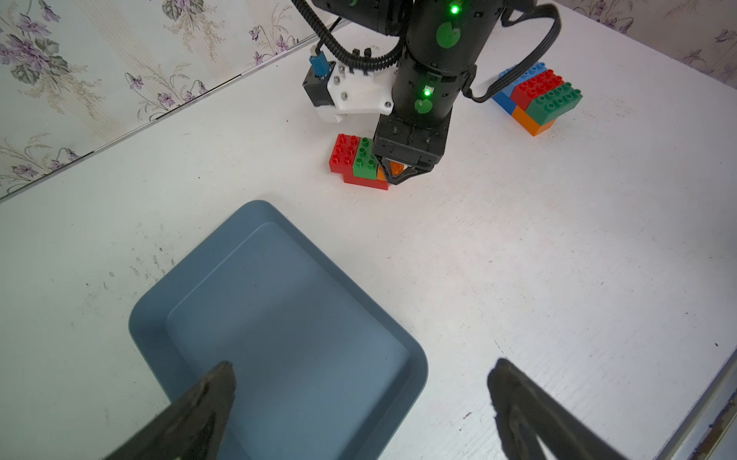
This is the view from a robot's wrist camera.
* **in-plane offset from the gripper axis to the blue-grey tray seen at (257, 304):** left: 5 in / down: 5 in
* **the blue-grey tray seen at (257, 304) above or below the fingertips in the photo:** above
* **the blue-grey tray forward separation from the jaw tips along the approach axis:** 7 in
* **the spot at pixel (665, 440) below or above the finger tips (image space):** below
